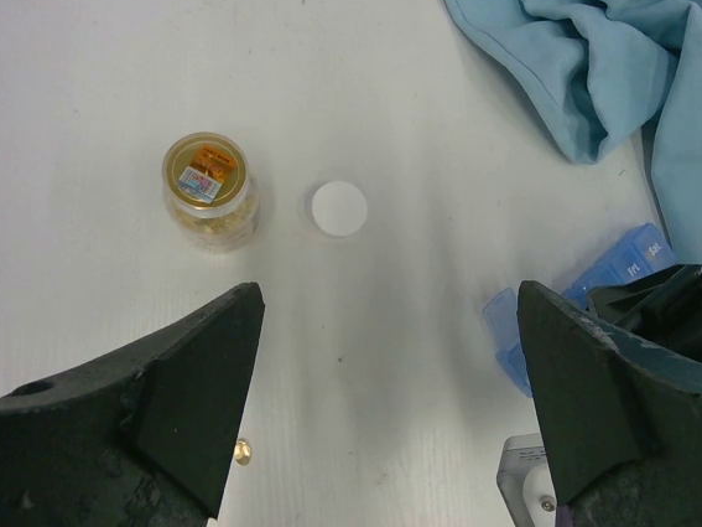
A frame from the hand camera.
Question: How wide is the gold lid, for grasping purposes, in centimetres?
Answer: Around 3.8 centimetres

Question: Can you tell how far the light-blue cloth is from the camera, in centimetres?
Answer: Around 37.9 centimetres

